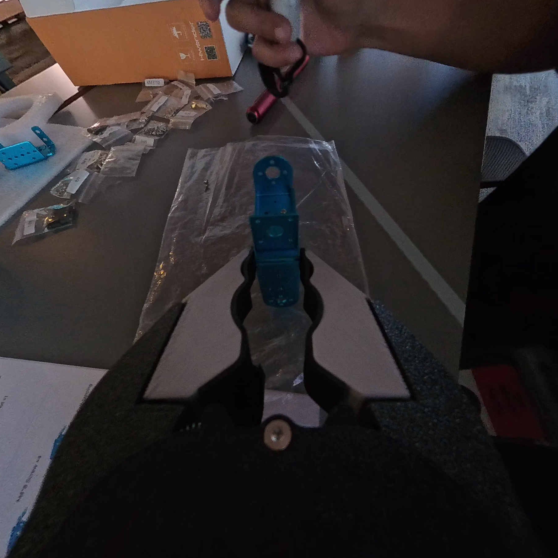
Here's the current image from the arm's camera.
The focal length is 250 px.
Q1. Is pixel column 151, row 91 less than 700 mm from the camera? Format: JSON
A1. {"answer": true}

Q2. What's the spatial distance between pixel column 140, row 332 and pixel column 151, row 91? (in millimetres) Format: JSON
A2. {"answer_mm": 392}

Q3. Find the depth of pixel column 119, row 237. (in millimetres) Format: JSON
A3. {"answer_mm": 240}

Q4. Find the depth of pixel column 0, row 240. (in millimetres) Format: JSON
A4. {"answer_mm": 257}

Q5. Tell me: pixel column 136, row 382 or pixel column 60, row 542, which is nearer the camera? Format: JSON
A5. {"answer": "pixel column 60, row 542"}

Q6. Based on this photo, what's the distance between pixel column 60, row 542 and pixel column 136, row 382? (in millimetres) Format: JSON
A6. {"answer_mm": 30}

